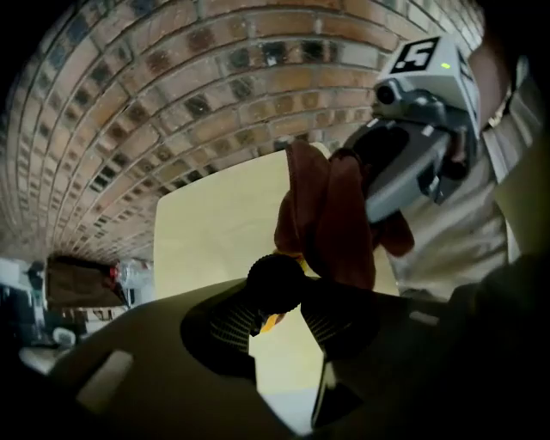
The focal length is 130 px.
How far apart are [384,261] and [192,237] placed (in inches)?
18.84

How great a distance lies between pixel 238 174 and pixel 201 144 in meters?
0.131

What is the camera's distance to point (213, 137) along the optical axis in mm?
277

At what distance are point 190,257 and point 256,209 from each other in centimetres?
21.4

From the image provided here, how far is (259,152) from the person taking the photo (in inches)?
14.60

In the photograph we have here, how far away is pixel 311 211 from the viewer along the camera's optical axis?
0.272ft

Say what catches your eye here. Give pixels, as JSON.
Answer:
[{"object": "bottle", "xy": [276, 281]}]

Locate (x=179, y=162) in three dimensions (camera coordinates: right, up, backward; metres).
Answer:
(-0.276, 0.151, -0.300)

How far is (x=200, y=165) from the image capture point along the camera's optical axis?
33.8 centimetres

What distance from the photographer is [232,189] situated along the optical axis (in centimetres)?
34.8

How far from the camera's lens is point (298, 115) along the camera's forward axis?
11.41 inches

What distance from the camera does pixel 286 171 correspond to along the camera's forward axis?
13.76 inches

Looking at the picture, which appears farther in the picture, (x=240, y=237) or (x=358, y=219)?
(x=240, y=237)

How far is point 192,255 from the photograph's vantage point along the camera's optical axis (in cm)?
29.1

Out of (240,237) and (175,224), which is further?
(175,224)

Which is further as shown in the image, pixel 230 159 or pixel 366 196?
pixel 230 159

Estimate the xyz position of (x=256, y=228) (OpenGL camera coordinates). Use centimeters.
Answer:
(-4.8, -2.8, -29.9)

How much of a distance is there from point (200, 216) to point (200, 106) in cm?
27.0
